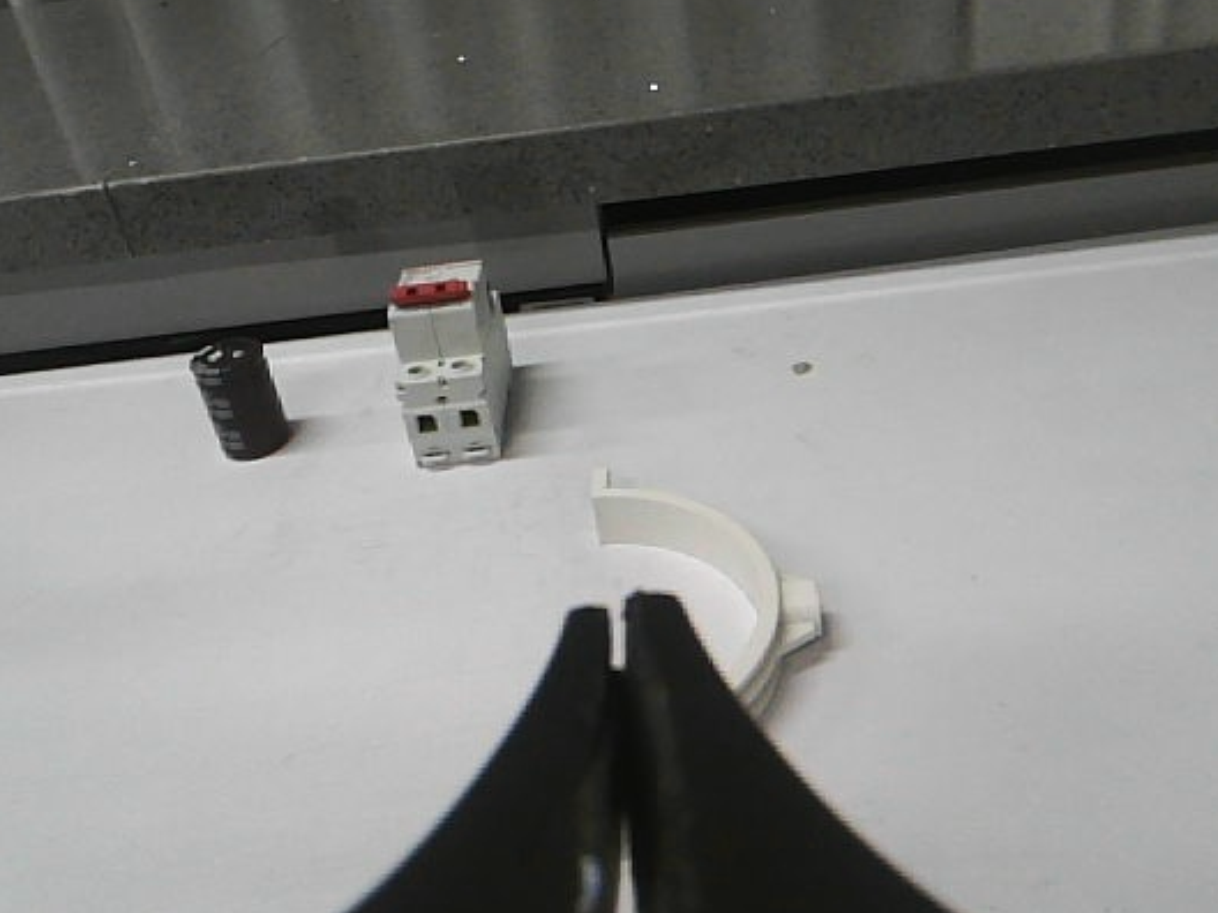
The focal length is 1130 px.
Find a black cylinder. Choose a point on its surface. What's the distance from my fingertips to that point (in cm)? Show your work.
Where the fingertips would meet: at (642, 690), depth ≈ 11.7 cm
Black cylinder: at (234, 376), depth ≈ 47.8 cm
Ahead = object depth - fingertip depth = 47.8 - 11.7 = 36.1 cm
Right of the fingertips ≈ -16.2 cm
Down from the fingertips ≈ -3.3 cm
Straight-line distance = √(ahead² + right² + down²) = √(36.1² + (-16.2)² + (-3.3)²) = 39.7 cm
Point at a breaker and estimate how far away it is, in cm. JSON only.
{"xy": [448, 326], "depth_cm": 45.4}
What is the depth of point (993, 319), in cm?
51.5
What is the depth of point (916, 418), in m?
0.456
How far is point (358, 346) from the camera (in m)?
0.578
